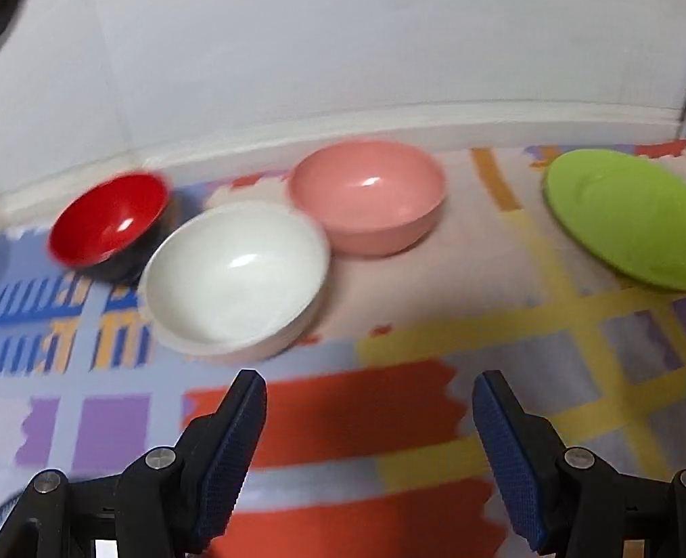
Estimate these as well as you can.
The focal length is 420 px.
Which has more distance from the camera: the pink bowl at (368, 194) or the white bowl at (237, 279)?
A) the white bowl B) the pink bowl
B

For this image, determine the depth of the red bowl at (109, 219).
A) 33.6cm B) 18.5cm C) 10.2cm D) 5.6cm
A

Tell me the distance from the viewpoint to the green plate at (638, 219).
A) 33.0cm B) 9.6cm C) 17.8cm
A

